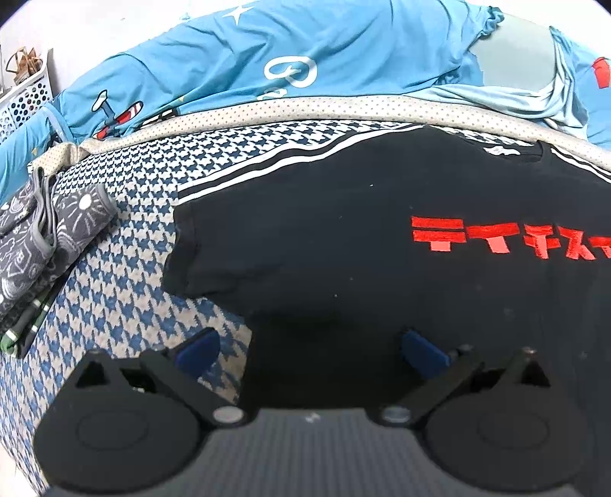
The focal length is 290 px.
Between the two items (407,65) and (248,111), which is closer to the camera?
(407,65)

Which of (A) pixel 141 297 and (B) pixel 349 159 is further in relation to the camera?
(B) pixel 349 159

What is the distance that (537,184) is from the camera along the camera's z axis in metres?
0.196

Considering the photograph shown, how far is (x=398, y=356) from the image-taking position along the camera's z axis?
147mm

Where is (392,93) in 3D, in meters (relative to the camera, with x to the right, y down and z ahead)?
(0.100, -0.210, 0.298)

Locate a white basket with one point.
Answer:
(23, 99)

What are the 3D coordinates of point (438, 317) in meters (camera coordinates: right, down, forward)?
(0.075, 0.032, 0.154)

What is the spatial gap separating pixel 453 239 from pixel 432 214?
2.6 centimetres

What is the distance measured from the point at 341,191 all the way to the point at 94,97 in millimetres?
569

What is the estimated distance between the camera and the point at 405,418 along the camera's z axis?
5.8 centimetres

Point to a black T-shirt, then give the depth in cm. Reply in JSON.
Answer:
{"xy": [344, 237], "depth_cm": 19.6}

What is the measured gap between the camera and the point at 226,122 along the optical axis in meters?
0.350

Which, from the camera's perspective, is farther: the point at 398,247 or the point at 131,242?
the point at 131,242

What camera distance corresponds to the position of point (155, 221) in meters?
0.255

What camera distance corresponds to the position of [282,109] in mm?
328

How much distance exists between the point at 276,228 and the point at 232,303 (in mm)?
64

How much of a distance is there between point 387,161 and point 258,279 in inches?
5.82

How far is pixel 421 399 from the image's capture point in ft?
0.215

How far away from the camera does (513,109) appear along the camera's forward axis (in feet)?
0.816

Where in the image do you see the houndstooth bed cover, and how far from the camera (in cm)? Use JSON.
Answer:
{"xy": [115, 291], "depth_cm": 21.0}
